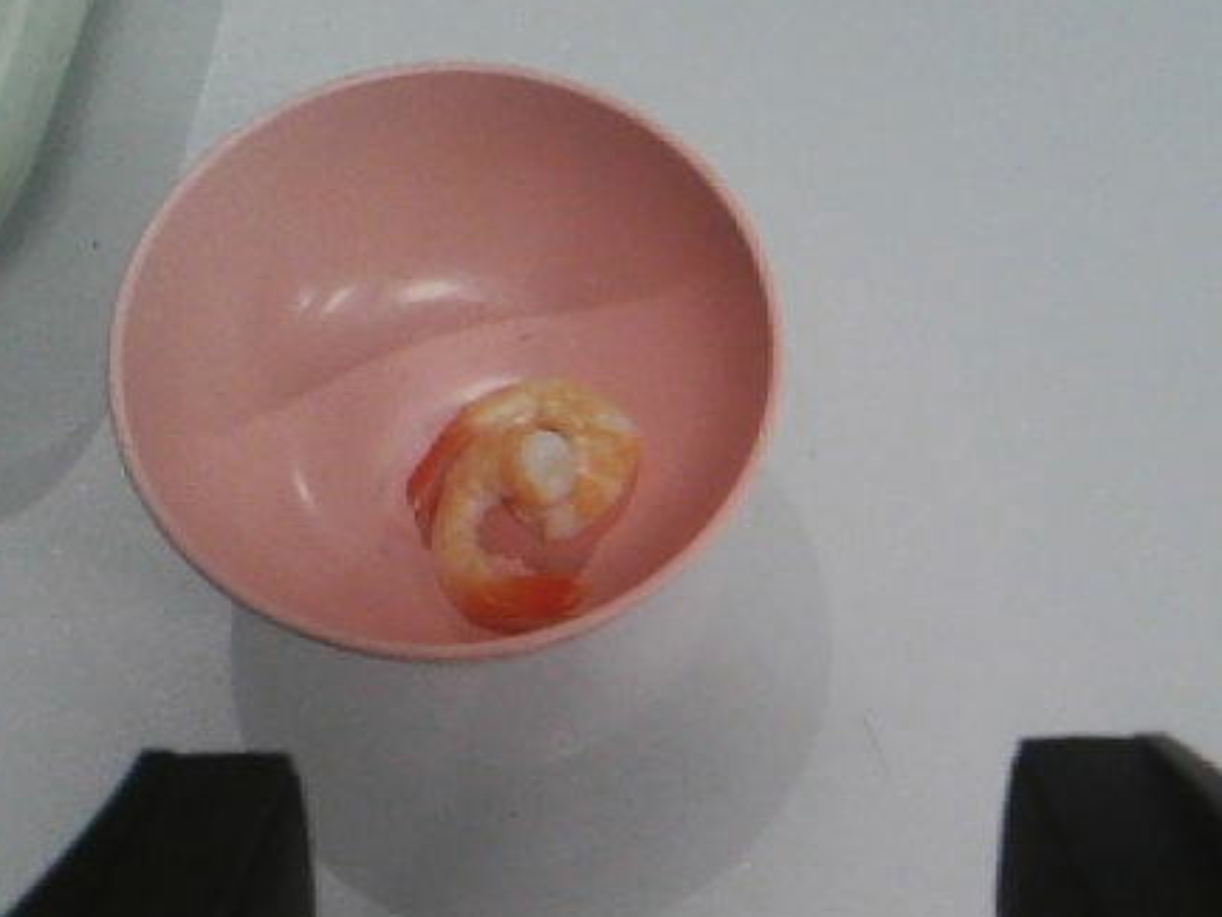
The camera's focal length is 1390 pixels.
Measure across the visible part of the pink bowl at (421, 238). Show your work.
Actual size ≈ 13.4 cm
Edge pixels: (111, 362), (777, 362)
Apparent size = 777 − 111 = 666 px
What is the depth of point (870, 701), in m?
0.319
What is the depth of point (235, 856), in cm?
9.9
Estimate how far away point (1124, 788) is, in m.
0.106
